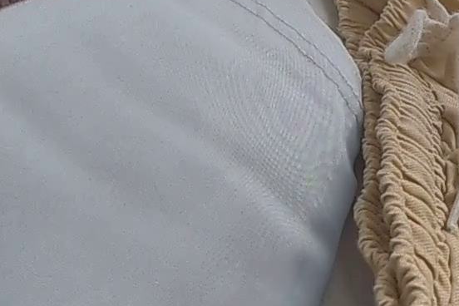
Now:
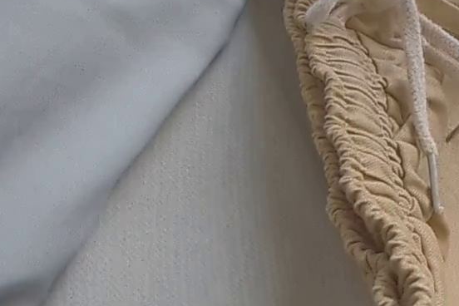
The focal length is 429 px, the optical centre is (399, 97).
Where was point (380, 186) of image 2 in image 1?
moved
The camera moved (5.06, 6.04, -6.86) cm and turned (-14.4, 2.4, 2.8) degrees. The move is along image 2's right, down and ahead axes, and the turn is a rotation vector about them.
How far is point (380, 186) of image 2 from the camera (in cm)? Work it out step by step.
Match in image 1: it moved, so can't triangulate
Estimated depth ~ 10.9 cm
